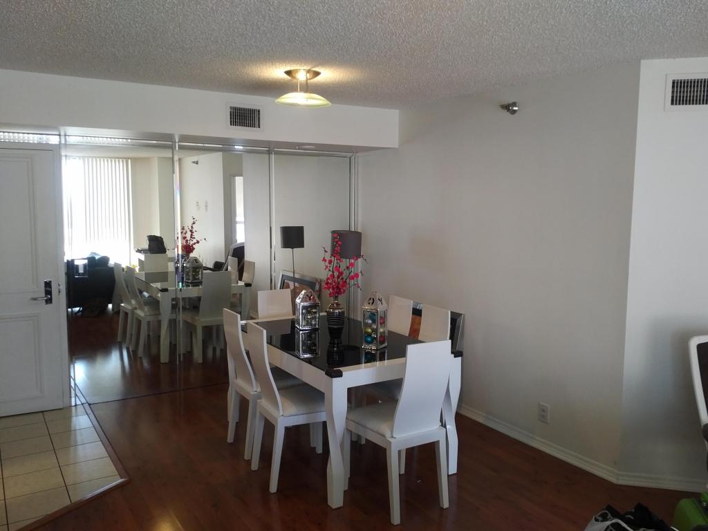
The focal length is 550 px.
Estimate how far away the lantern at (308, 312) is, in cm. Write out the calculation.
Opposite edges: (307, 289), (306, 330)
Physical size ≈ 30.3 cm
Apparent size = sqrt((307 - 306)^2 + (330 - 289)^2) = 41 px
Distance = focal length * physical size / apparent size = 550 * 30.3 / 41 = 406.5 cm
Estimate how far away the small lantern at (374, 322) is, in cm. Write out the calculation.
Opposite edges: (374, 291), (374, 351)
Physical size ≈ 38.8 cm
Apparent size = 351 - 291 = 60 px
Distance = focal length * physical size / apparent size = 550 * 38.8 / 60 = 355.7 cm
